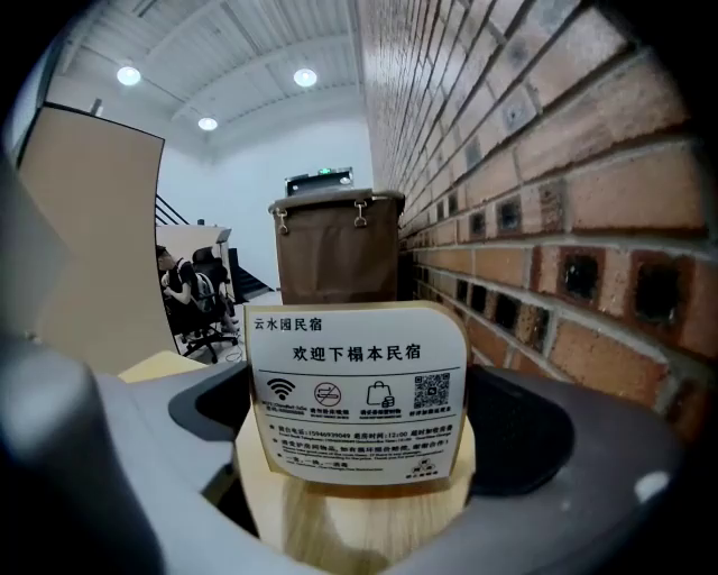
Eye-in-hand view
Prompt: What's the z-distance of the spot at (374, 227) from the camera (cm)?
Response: Approximately 42.7 centimetres

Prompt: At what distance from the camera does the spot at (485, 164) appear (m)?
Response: Approximately 0.182 metres

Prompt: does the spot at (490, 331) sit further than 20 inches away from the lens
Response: No

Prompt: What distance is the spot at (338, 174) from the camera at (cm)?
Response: Approximately 428.2 centimetres

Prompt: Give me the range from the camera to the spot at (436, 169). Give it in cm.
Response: Approximately 35.2 centimetres

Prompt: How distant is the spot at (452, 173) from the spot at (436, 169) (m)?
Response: Approximately 0.091 metres

